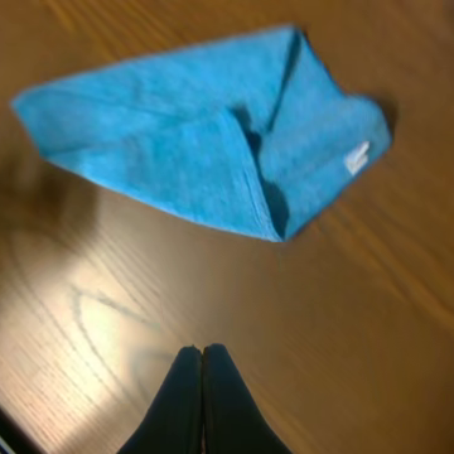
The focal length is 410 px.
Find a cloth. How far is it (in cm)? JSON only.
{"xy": [216, 128], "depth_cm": 40.6}
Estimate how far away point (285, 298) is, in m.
0.405
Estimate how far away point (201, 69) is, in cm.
41.6
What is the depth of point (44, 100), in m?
0.458
